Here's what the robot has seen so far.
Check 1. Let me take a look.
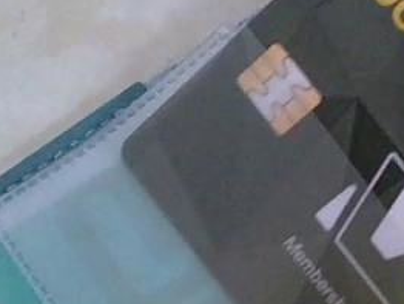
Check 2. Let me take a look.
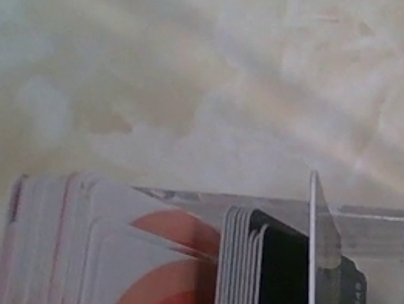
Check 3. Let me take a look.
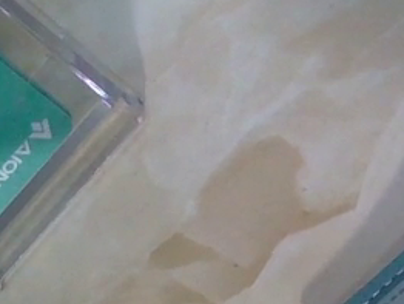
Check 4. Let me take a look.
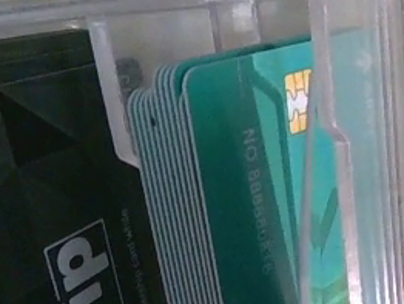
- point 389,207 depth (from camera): 0.133 m
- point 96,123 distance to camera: 0.118 m
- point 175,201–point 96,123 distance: 0.026 m
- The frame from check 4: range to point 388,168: 0.132 m
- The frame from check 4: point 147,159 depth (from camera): 0.100 m
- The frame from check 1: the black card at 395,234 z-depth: 0.085 m
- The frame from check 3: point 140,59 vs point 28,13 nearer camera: point 28,13
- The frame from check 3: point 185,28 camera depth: 0.155 m
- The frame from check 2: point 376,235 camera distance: 0.121 m
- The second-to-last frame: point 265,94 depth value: 0.139 m
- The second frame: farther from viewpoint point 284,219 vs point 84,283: point 284,219
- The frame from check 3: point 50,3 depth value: 0.178 m
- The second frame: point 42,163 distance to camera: 0.202 m
